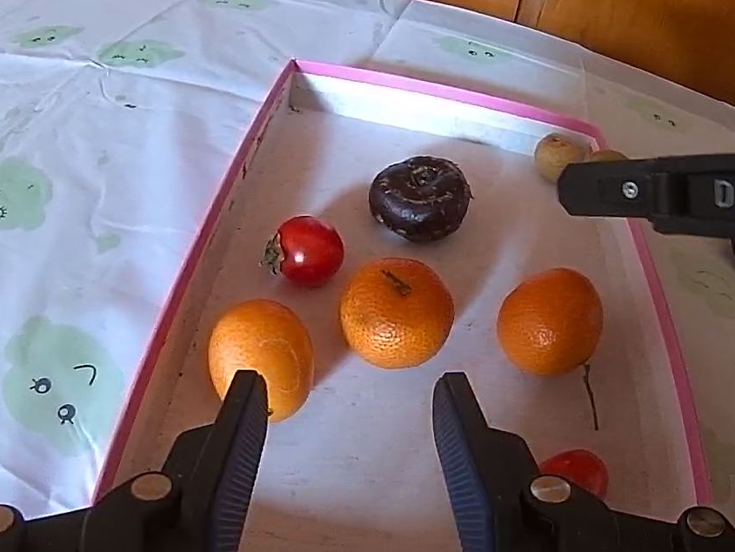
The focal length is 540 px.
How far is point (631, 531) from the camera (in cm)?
6.8
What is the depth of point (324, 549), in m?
0.143
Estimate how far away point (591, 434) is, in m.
0.180
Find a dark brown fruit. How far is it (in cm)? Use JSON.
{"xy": [421, 197], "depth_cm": 22.4}
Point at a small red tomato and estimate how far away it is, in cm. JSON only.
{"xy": [305, 252], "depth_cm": 19.9}
